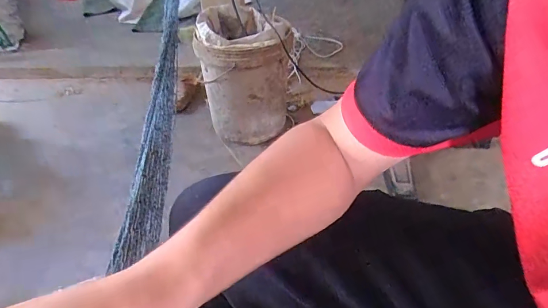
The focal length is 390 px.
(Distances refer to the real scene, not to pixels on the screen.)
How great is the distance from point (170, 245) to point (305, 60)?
1.509m

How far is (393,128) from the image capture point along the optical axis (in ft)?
0.976

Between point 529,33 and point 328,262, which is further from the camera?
point 328,262

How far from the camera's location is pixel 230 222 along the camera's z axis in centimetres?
24.5

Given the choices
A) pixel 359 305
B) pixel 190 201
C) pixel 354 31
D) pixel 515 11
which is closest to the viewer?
pixel 515 11

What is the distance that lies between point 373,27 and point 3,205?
5.682 feet

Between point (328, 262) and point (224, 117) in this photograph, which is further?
point (224, 117)

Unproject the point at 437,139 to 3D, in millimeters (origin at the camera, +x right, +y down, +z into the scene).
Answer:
(125, -11, 303)

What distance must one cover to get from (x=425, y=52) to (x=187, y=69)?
146.9cm

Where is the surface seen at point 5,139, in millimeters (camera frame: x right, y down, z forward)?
(-971, -51, 1346)

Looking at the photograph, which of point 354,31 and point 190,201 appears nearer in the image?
point 190,201

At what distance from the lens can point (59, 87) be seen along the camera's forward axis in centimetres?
174.6

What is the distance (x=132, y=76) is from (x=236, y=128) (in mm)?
837

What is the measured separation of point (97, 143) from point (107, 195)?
27.4cm

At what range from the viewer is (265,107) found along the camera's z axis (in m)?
1.252

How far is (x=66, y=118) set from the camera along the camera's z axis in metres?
1.556

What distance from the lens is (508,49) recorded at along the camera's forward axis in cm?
22.2

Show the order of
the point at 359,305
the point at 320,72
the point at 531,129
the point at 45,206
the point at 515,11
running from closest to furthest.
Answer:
1. the point at 515,11
2. the point at 531,129
3. the point at 359,305
4. the point at 45,206
5. the point at 320,72

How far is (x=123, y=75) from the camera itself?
5.984 ft

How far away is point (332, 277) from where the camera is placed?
368 millimetres

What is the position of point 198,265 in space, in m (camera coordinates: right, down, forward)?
(-0.042, 0.061, 0.212)

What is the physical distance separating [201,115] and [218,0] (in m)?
0.440

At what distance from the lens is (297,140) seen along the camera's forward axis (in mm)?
356
